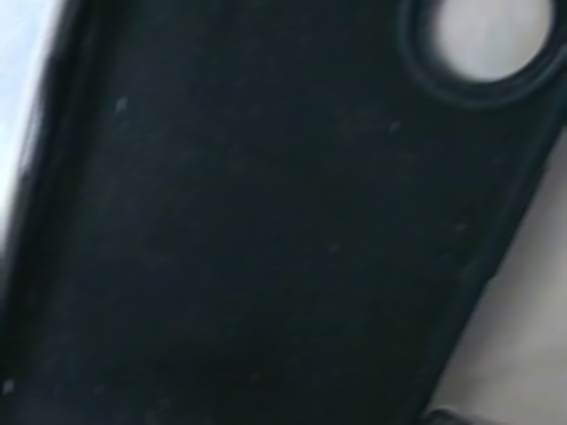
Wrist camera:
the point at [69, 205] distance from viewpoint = 16.3 cm.
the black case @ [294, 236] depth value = 15.3 cm.
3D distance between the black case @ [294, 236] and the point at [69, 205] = 4.2 cm.
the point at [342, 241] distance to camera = 15.0 cm.
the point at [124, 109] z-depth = 15.8 cm.
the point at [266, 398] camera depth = 15.8 cm.
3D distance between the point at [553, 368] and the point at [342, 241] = 3.8 cm.
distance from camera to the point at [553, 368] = 14.7 cm.
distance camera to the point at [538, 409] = 14.8 cm.
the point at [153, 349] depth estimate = 16.3 cm.
